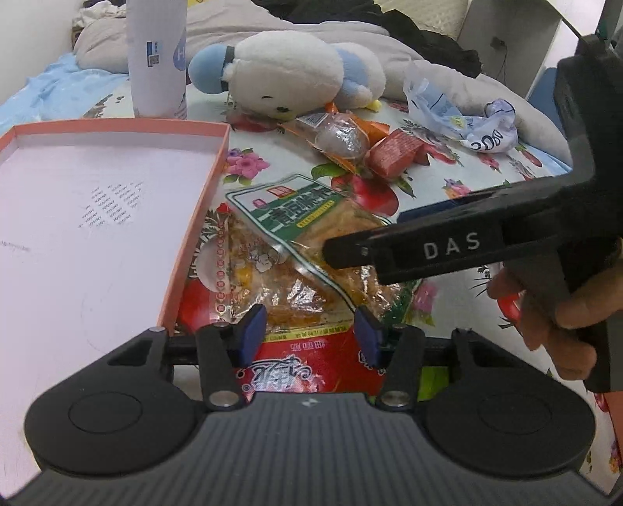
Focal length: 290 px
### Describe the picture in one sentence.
A gripper faces packaged snacks on a floral cloth, with a plush toy and rumpled bedding behind them and a hand holding a black device at the right.

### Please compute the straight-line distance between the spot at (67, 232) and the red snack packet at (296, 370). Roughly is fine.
8 in.

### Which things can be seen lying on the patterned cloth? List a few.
Snack packets, a plush toy, a crumpled plastic bag

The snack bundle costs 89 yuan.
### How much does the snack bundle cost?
89 yuan

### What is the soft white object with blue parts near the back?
It is a plush toy lying on its side.

